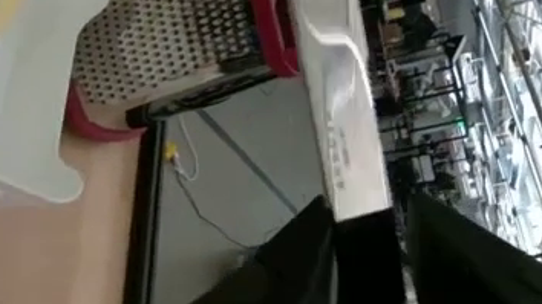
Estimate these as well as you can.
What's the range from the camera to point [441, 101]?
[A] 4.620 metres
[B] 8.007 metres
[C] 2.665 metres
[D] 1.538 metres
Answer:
A
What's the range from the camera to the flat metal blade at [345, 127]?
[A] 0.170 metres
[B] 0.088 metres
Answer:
B
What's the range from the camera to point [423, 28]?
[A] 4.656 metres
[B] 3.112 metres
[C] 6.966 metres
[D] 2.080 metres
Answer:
A
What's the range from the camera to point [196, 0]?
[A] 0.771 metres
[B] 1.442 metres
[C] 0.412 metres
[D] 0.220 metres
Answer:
C
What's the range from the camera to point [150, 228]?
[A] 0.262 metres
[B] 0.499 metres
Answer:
B
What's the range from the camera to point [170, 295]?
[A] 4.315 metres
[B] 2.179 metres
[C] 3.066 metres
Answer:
B
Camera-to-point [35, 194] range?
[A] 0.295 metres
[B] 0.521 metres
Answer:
A
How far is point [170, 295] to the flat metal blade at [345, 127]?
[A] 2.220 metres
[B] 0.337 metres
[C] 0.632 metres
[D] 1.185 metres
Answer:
A
